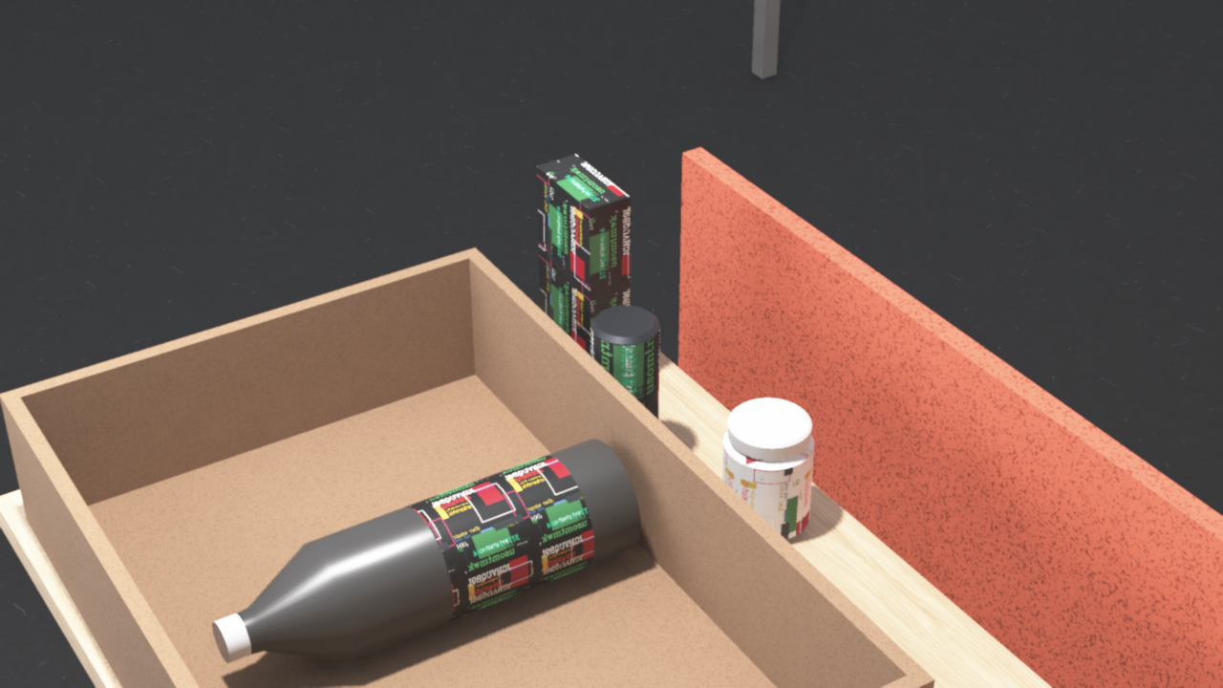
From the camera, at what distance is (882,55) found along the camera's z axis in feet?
12.161

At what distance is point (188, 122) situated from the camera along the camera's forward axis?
3492 mm

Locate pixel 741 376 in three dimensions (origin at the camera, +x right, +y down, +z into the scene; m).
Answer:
(0.121, 0.030, 1.824)

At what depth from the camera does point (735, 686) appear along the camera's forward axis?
4.496ft

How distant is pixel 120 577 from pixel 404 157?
2147 mm

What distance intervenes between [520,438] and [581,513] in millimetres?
204

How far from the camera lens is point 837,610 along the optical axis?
126.3cm

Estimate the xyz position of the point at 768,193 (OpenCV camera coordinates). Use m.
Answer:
(0.262, -0.250, 3.276)

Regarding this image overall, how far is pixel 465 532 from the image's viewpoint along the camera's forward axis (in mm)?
1384

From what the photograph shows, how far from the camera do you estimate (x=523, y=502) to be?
1407 millimetres

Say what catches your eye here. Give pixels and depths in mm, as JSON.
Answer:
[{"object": "bottle", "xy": [441, 558], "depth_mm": 1372}]

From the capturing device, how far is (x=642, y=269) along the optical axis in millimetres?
3078

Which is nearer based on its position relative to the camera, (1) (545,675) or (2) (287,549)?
(1) (545,675)

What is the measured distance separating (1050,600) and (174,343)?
70.5 centimetres

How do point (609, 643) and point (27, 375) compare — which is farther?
point (27, 375)

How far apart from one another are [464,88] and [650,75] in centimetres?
34.3

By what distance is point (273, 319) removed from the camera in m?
1.546

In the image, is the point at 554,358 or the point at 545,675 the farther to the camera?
the point at 554,358
